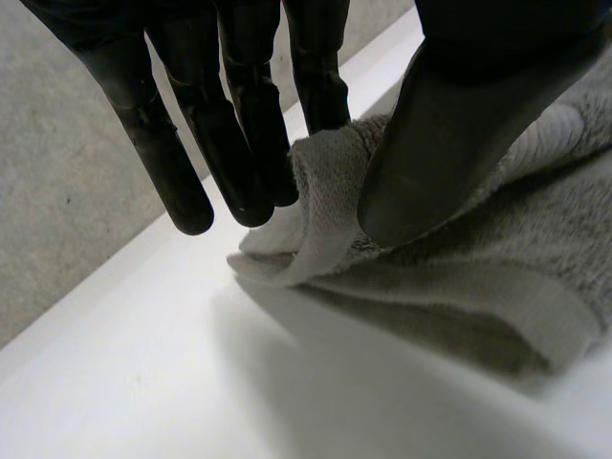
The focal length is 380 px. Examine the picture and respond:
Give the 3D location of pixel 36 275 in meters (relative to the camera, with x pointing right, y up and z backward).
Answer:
(-0.382, -0.061, -0.525)

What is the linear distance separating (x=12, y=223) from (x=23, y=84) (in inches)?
7.25

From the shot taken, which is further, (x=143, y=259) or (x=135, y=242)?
(x=135, y=242)

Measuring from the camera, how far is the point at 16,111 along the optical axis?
48.8 cm

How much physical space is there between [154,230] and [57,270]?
14.7 cm

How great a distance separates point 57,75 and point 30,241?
231 millimetres

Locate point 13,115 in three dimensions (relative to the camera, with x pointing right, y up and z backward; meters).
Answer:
(-0.384, 0.154, -0.487)

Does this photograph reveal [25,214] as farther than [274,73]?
No

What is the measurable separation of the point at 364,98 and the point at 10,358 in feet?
1.88

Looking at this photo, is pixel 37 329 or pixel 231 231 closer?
pixel 231 231

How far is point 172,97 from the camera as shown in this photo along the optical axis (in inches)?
22.94

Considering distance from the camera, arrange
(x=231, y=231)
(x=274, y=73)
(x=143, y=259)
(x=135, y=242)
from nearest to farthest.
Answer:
(x=231, y=231) < (x=143, y=259) < (x=135, y=242) < (x=274, y=73)

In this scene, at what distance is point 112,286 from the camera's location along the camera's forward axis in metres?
0.47

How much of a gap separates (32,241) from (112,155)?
0.16 m

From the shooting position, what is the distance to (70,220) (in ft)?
1.76

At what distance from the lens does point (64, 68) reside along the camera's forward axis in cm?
50.9

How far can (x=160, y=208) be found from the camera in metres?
0.60

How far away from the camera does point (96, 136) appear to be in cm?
53.9

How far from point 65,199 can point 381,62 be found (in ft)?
1.72

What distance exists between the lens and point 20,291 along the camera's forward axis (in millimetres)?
518

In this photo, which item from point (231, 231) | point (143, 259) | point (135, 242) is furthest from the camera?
point (135, 242)

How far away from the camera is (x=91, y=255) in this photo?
557 millimetres

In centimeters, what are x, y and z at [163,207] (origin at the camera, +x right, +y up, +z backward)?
(-23.1, 4.1, -60.1)
